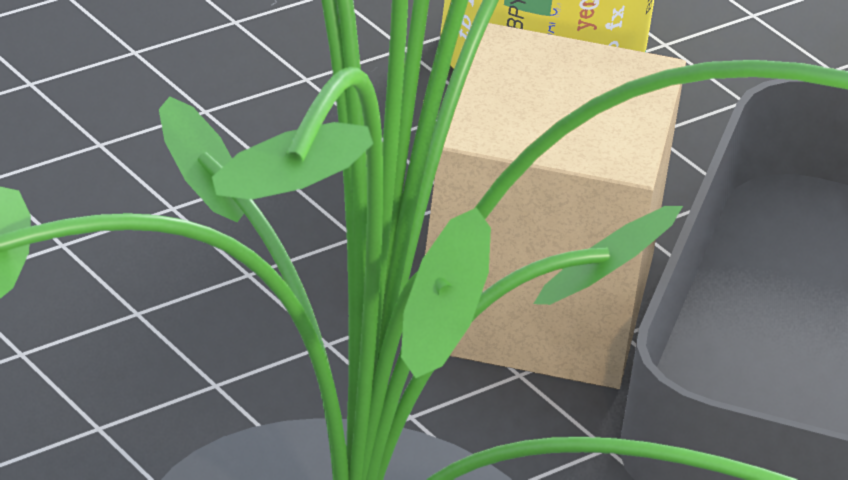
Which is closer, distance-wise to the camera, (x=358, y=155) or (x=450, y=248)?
(x=358, y=155)

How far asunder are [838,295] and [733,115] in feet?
0.25

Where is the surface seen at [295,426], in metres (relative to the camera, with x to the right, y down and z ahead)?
(-0.037, 0.053, 1.056)

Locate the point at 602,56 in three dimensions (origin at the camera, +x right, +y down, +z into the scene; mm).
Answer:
(62, -64, 1282)

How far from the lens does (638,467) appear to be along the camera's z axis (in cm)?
122.0

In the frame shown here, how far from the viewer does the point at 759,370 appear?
1277 mm

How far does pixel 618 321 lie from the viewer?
4.096 feet

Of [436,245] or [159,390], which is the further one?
[159,390]

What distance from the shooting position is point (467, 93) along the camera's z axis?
1.25 meters

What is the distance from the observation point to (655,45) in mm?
1455

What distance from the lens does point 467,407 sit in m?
1.25

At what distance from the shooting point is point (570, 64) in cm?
127.6

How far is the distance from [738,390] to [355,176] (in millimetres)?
348

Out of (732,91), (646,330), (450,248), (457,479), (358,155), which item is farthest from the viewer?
(732,91)

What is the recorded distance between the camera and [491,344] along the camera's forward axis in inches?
49.75

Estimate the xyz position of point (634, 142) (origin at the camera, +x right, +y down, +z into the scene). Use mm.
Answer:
(71, -33, 1239)

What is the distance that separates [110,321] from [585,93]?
18.1 cm

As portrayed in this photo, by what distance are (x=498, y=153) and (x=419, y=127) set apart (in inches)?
11.45

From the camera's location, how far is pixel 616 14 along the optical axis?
1.39 m

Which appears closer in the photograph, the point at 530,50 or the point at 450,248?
the point at 450,248

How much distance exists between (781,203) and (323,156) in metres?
0.61

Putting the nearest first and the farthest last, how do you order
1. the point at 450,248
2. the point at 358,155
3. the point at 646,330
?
the point at 358,155
the point at 450,248
the point at 646,330

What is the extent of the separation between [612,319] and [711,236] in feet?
0.34
